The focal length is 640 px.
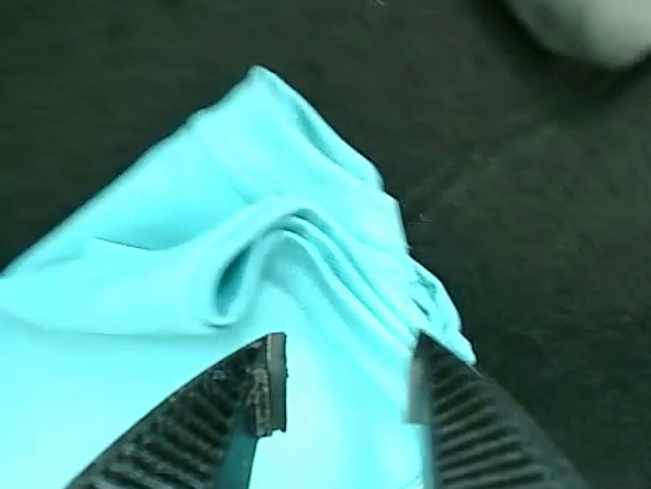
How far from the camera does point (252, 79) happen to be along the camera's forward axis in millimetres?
196

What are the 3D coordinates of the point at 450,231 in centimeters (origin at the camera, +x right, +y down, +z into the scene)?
(4.0, -0.4, 20.6)

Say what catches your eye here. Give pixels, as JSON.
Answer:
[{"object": "turquoise knit shirt", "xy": [112, 361]}]

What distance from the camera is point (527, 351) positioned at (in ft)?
0.687

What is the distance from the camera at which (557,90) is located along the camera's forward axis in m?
0.202

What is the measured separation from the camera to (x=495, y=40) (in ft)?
0.655

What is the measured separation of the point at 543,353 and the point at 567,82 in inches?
3.41

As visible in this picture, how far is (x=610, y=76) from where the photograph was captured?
0.201 metres

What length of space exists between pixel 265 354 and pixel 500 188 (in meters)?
0.111

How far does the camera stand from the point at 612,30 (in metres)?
0.183

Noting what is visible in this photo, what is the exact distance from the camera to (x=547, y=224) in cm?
20.6

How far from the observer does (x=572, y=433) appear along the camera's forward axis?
21.2 cm

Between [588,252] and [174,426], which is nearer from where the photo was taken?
[174,426]

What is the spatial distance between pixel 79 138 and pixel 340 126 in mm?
81

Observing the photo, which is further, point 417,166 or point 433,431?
point 417,166

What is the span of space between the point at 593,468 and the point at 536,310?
2.27 inches

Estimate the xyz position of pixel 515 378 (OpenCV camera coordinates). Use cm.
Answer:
(6.3, 4.4, 21.0)
